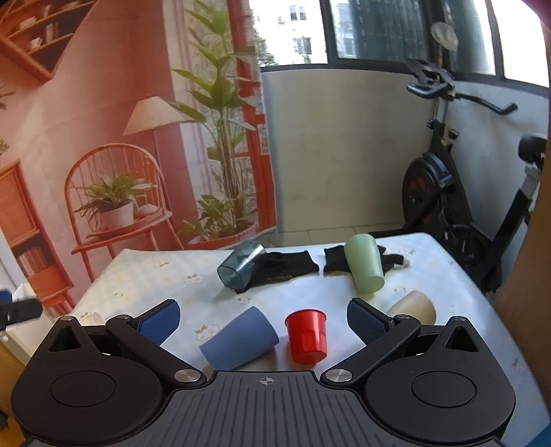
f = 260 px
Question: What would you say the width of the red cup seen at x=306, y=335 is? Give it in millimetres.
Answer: approximately 53 millimetres

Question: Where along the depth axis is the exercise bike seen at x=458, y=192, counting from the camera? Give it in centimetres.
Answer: approximately 83.9 centimetres

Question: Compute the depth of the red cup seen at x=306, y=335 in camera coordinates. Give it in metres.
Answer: approximately 0.334 metres

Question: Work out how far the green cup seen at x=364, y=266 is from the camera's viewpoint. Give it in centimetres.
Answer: approximately 44.3 centimetres

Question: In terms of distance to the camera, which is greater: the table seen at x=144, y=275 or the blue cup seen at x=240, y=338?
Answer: the table

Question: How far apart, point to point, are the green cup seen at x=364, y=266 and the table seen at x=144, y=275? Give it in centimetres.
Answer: approximately 49.8 centimetres

